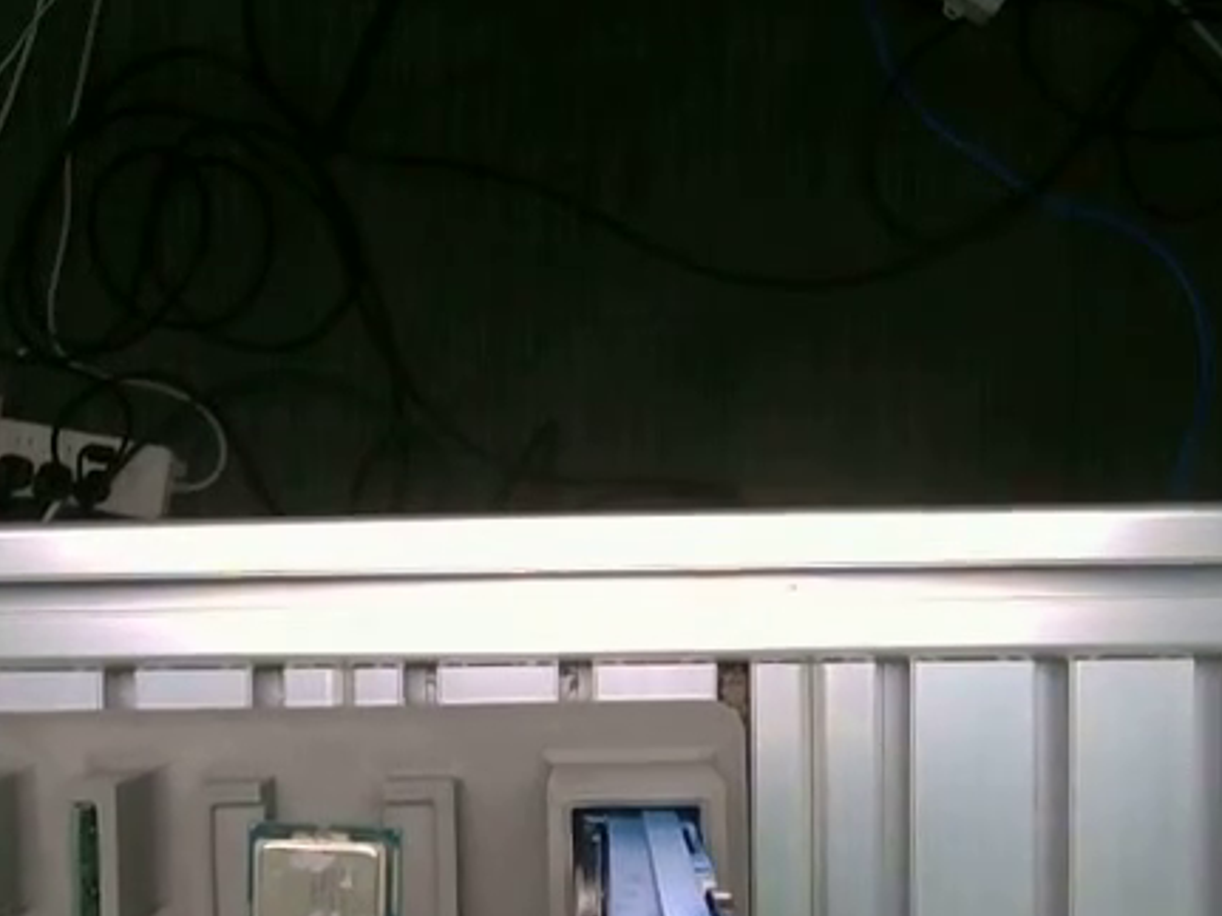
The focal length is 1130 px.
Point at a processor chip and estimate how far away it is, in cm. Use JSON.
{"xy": [321, 906], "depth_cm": 26.8}
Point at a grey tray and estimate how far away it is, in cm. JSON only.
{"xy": [333, 752], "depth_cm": 27.9}
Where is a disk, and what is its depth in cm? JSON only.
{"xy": [653, 874], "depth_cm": 19.7}
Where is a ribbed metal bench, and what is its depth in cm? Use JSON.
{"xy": [1127, 775], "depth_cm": 27.9}
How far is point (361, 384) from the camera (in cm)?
111.1
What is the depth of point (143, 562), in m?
0.289
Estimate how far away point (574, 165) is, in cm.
109.1
